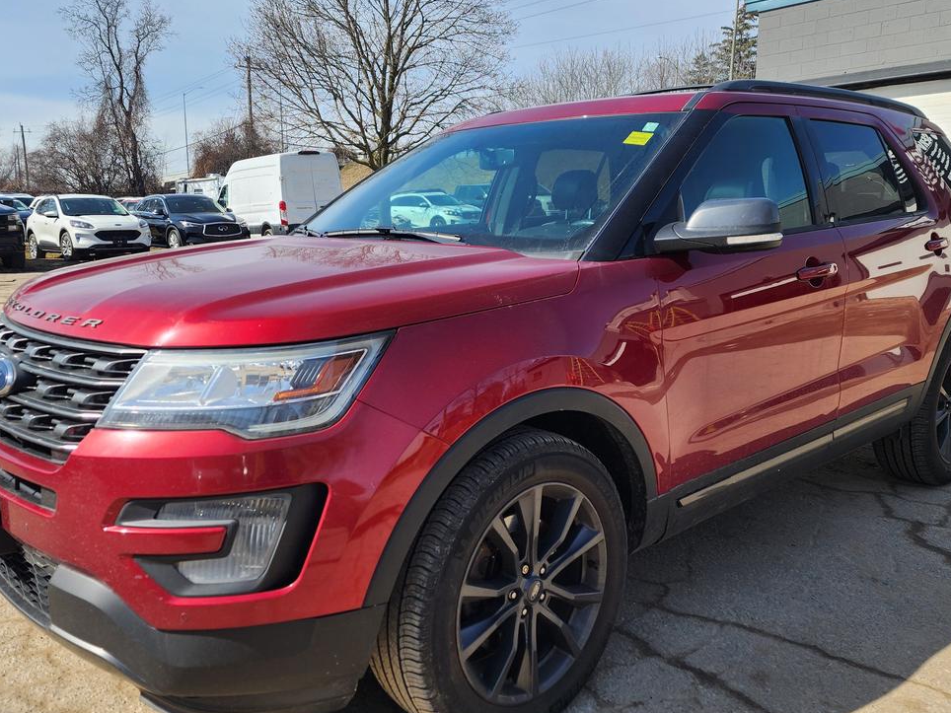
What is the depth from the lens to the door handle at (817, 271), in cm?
278.8
